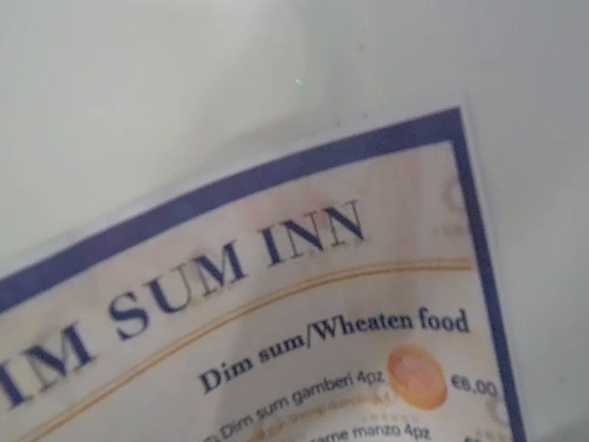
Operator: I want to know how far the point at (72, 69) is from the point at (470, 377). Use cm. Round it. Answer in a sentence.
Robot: The segment joining the point at (72, 69) and the point at (470, 377) has a length of 8 cm.
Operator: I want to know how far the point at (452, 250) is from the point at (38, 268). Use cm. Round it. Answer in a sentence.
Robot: The segment joining the point at (452, 250) and the point at (38, 268) has a length of 7 cm.
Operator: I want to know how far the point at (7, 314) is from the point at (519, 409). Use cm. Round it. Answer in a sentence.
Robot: The segment joining the point at (7, 314) and the point at (519, 409) has a length of 8 cm.
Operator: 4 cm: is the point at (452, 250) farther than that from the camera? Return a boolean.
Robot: True
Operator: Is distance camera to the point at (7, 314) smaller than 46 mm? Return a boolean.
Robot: False
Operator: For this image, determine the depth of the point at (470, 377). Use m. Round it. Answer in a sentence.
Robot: The distance from the camera to the point at (470, 377) is 0.08 m.
